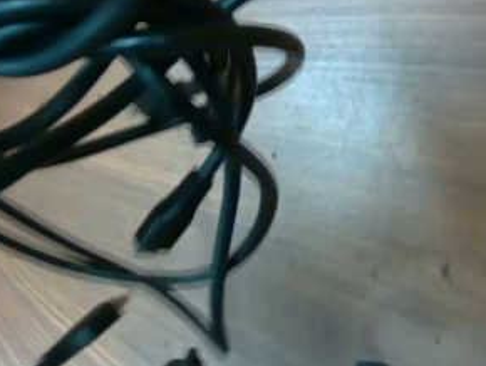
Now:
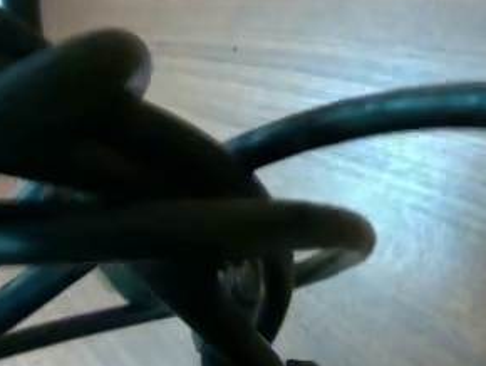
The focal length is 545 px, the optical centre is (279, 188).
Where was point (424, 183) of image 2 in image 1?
[351, 58]
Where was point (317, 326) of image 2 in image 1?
[290, 190]
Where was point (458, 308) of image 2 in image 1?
[390, 140]
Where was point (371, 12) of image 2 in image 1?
out of view
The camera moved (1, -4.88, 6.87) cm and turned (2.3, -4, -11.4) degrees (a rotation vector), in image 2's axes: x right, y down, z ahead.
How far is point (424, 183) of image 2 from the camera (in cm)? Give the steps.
Match in image 1: (351, 58)
Lens distortion: small
Without the rotation = (351, 58) rotated by (-2.3, 4, 11.4) degrees = (412, 100)
Shift in y = 100 − 183 = -83 px
Pixels from centre = 100 − 188 = -88 px
Depth = (focal length × move down − pixels from centre × move ahead) / shift = (545 × (-4.88) − (-88) × 6.87) / (-83) = (-2659.6 − (-604.56)) / (-83) = -2055.04 / (-83) = 24.8 cm
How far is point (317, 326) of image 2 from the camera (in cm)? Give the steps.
Match in image 1: (290, 190)
Lens distortion: small
Without the rotation = (290, 190) rotated by (-2.3, 4, 11.4) degrees = (325, 218)
Shift in y = 218 − 326 = -108 px
Pixels from centre = 218 − 188 = 30 px
Depth = (focal length × move down − pixels from centre × move ahead) / shift = (545 × (-4.88) − 30 × 6.87) / (-108) = (-2659.6 − 206.1) / (-108) = -2865.7 / (-108) = 26.5 cm
